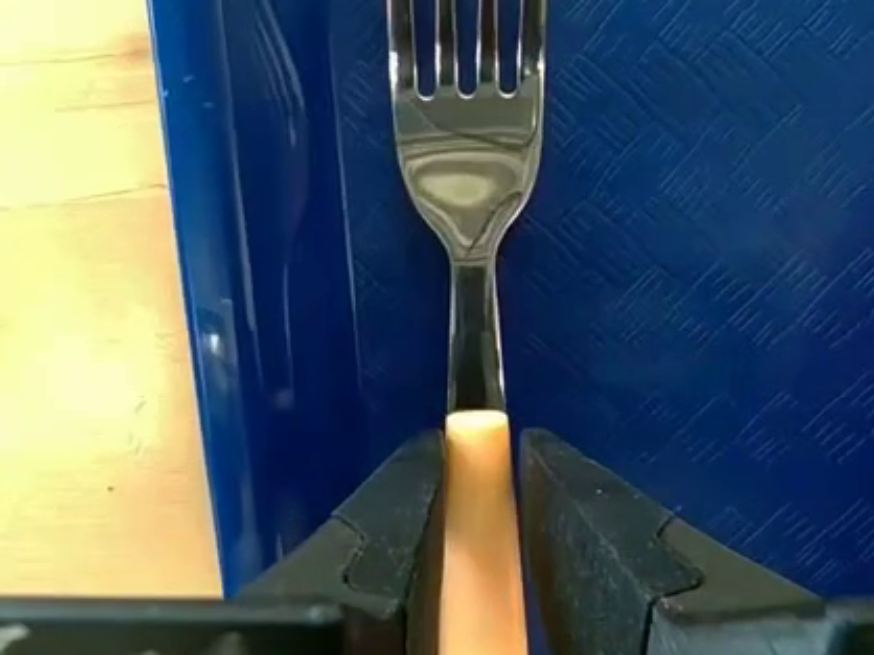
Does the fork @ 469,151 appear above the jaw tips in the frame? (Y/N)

Y

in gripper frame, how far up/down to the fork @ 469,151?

up: 47mm

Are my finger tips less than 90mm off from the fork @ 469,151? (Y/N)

Y

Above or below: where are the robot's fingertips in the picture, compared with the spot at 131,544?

above

